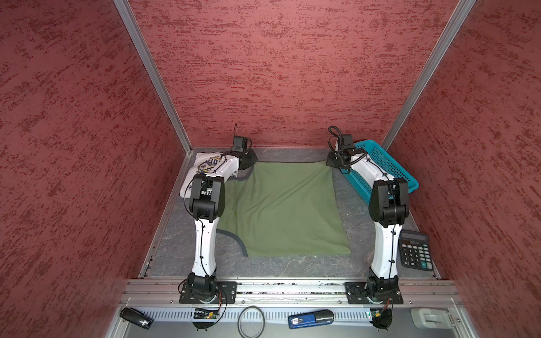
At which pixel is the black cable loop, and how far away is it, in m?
(248, 307), 0.715 m
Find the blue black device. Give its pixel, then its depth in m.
(315, 317), 0.664 m
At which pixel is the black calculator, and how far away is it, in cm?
(414, 248), 85.0 cm
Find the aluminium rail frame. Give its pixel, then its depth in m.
(138, 293), 0.769 m
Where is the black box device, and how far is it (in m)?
(135, 317), 0.678 m
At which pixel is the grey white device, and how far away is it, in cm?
(421, 317), 67.4 cm
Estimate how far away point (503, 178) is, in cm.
61.2
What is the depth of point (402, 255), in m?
0.836
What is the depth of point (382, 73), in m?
0.923
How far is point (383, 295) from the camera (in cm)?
69.2
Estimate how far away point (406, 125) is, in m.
1.077
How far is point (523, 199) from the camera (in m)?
0.561
